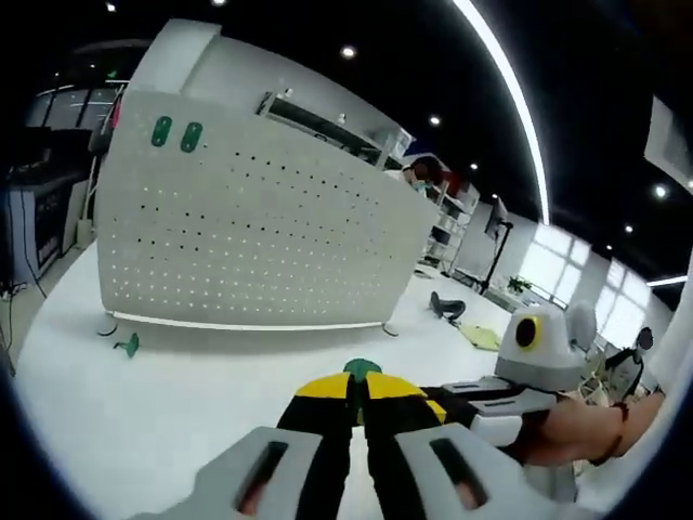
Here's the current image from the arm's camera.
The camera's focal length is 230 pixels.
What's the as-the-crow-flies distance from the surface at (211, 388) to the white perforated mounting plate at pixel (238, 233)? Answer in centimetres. It comes to 24 cm.
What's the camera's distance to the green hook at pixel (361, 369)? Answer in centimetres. It's about 11 cm away.
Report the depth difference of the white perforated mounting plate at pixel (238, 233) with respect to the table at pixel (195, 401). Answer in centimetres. Estimated 12 cm.
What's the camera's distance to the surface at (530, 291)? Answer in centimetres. Around 317 cm.
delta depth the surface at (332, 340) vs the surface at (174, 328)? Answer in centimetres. Looks like 19 cm.
